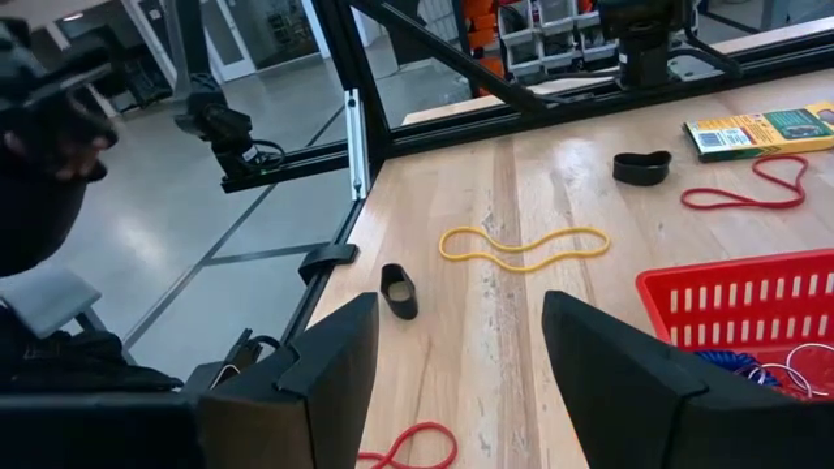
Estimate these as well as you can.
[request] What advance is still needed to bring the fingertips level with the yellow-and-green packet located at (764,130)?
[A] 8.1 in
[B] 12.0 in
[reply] B
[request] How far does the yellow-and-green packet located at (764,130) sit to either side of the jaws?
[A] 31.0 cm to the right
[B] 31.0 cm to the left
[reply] A
